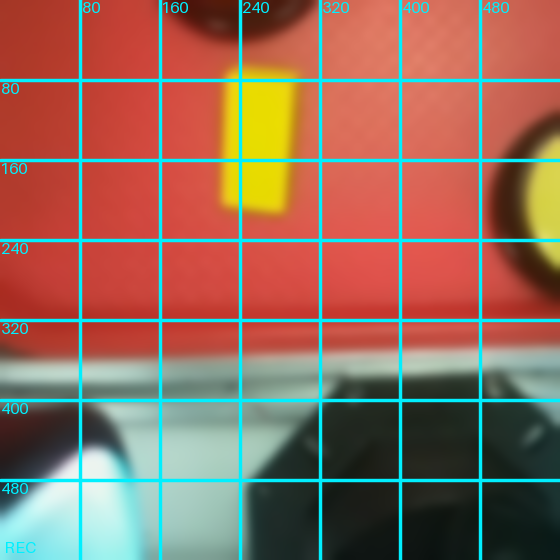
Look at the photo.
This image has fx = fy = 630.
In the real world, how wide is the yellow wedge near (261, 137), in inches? 1.2 inches.
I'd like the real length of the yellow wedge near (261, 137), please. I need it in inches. 2.4 inches.
